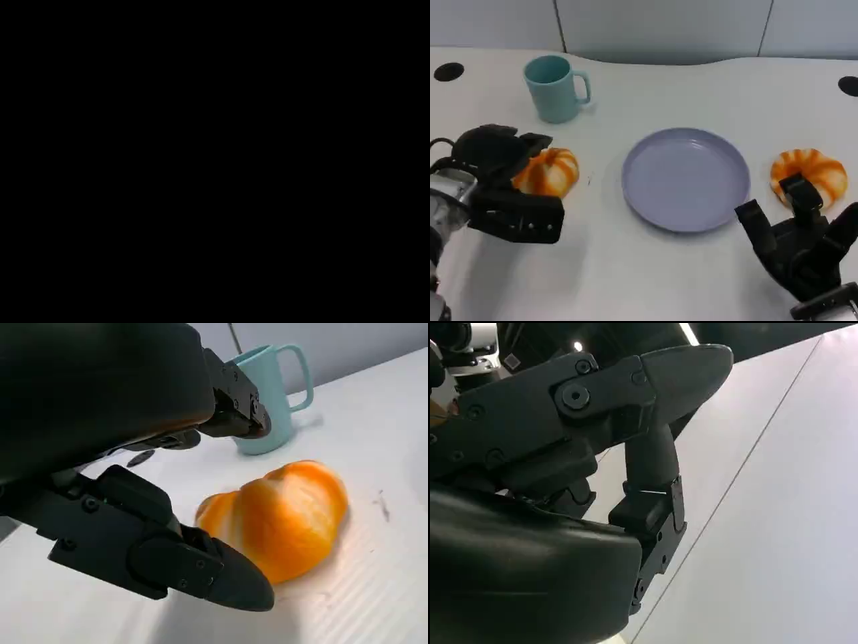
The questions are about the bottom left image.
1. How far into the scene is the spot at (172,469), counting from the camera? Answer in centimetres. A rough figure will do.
The camera is 42cm from the spot at (172,469).
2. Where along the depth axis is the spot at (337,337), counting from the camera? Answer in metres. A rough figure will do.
Roughly 0.42m from the viewpoint.
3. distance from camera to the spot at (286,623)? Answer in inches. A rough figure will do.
About 6in.
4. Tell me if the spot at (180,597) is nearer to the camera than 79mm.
nope
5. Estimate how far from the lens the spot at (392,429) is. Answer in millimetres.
Depth: 252mm.
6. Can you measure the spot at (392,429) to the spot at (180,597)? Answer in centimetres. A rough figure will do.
Around 25cm.
